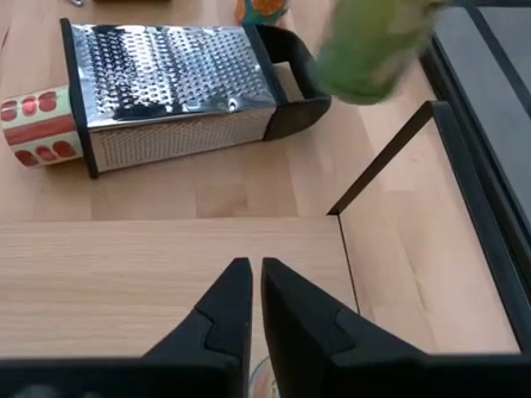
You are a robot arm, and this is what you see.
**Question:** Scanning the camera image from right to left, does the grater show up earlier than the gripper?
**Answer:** No.

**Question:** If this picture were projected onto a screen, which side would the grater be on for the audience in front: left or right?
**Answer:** Left.

